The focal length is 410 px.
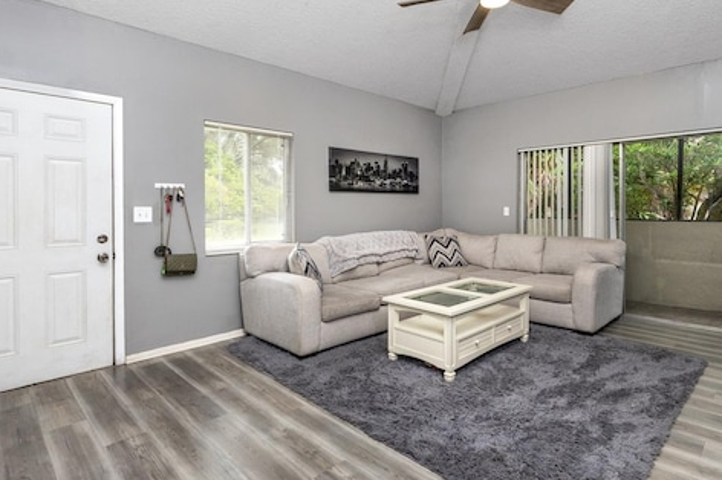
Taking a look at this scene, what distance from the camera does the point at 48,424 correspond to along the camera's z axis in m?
2.59

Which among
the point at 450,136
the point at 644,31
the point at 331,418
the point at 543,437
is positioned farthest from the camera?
the point at 450,136

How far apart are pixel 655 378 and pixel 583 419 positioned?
2.92 ft

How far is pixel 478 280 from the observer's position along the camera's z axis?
3786mm

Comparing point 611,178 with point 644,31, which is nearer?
point 644,31

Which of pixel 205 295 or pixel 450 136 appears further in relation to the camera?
pixel 450 136

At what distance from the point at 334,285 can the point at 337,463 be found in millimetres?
2159

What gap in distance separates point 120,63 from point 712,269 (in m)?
6.56

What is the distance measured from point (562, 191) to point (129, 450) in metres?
4.63

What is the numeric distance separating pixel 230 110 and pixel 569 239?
148 inches

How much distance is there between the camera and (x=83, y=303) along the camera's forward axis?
3.32m

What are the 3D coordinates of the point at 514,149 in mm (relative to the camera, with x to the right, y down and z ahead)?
(2039, -1206, 5060)

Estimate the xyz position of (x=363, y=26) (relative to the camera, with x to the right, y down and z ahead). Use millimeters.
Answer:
(35, -1764, 3243)

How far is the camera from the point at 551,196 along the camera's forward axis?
479 cm

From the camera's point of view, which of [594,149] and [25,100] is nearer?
[25,100]

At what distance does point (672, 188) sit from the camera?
16.7ft

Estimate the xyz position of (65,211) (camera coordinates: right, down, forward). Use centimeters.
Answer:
(-210, -23, 321)

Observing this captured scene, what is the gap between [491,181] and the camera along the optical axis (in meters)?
5.34

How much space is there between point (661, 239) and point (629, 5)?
360 centimetres

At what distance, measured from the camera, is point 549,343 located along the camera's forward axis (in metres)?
3.38

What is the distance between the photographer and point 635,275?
5183 millimetres

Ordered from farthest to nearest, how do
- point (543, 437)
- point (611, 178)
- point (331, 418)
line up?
1. point (611, 178)
2. point (331, 418)
3. point (543, 437)

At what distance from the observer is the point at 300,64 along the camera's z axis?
4047 millimetres
